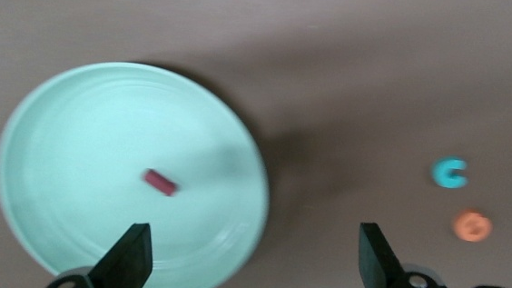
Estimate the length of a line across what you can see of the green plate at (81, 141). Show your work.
True size ≈ 19.8 cm
Opposite edges: (3, 132), (262, 226)
Size in the image = √((262 − 3)² + (226 − 132)²) = 276 px
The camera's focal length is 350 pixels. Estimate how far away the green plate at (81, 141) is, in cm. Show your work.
Distance = focal length × true size ÷ size in the image = 350 × 19.8 ÷ 276 = 25.1 cm
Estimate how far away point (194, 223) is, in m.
0.28
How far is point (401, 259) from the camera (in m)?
0.30
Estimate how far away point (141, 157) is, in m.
0.27
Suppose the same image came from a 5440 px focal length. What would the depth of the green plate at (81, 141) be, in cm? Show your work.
Distance = focal length × true size ÷ size in the image = 5440 × 19.8 ÷ 276 = 390.3 cm
